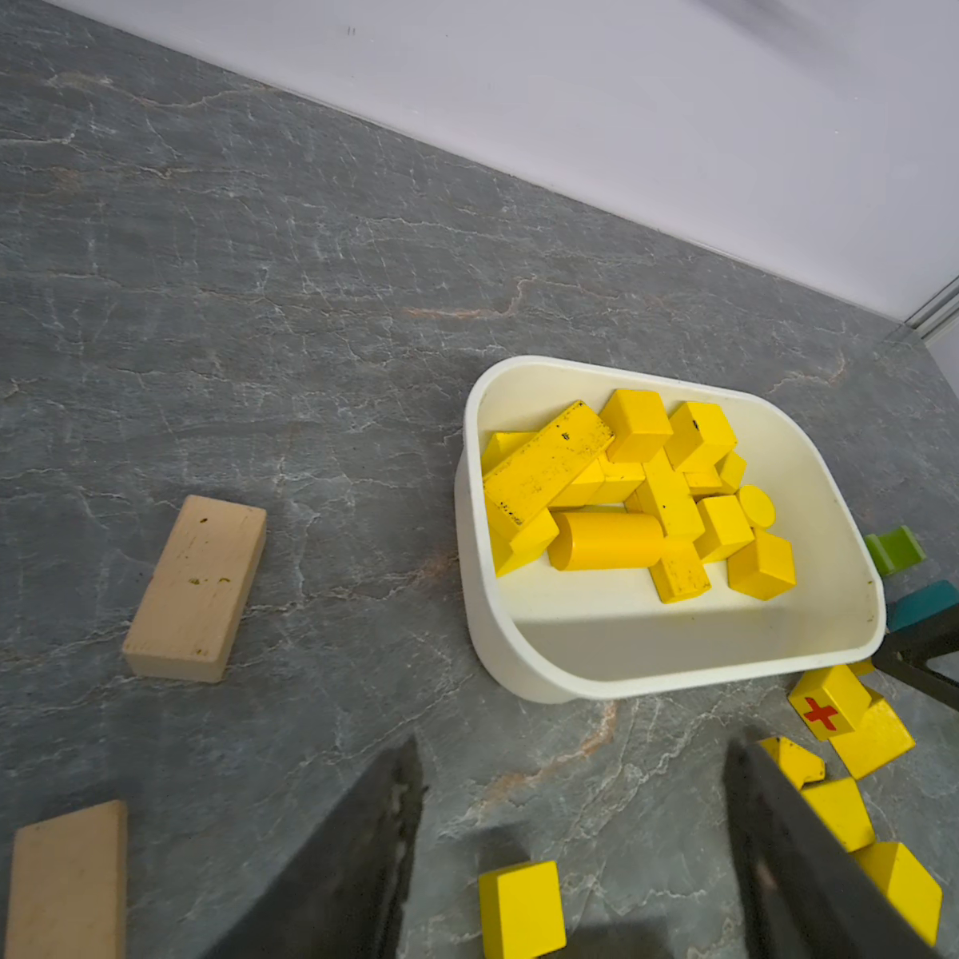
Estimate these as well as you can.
how much do we shift the wrist sideways to center the fingers on the small yellow cube at <523, 908>
Answer: left 1.4 cm
As seen by the hand camera, should the hand move up or down to line up on the small yellow cube at <523, 908>?
Answer: down
The small yellow cube at <523, 908> — how far ahead of the fingertips along the approach axis?
Answer: 4.6 cm
